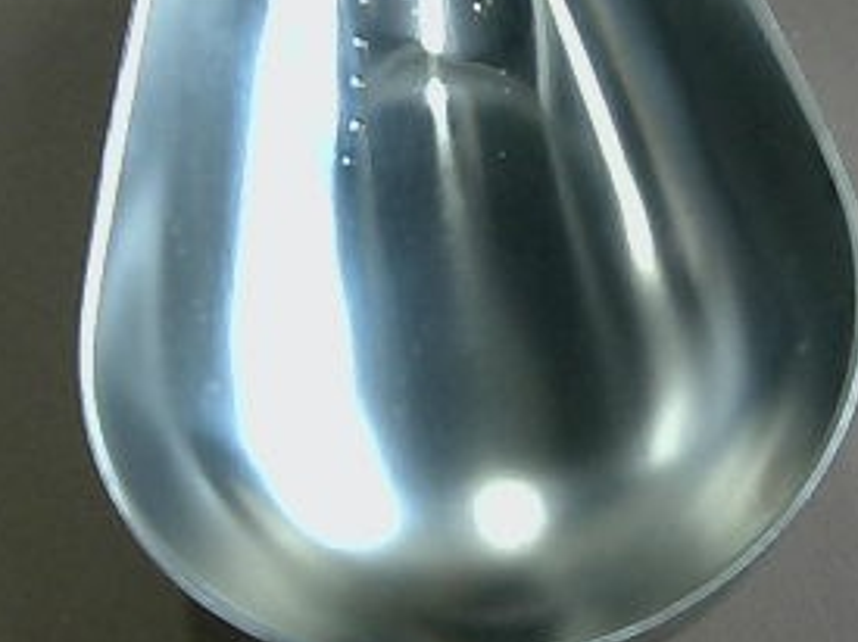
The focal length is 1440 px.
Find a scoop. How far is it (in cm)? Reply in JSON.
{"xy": [535, 60], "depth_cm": 20.2}
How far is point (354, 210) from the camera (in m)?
0.196
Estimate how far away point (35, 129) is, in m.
0.228
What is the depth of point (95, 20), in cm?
23.2
